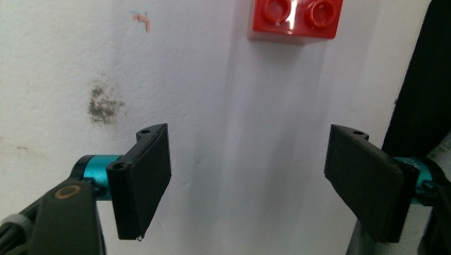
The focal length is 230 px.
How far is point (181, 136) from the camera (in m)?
0.143
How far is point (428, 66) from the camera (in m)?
0.125
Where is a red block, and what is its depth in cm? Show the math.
Pixel: (290, 21)
Endpoints: (252, 21), (337, 21)
Apparent size = 337 − 252 = 85 px
Physical size ≈ 3.1 cm
Distance from the camera = focal length × physical size / apparent size = 230 × 3.1 / 85 = 8.4 cm
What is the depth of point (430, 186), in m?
0.070
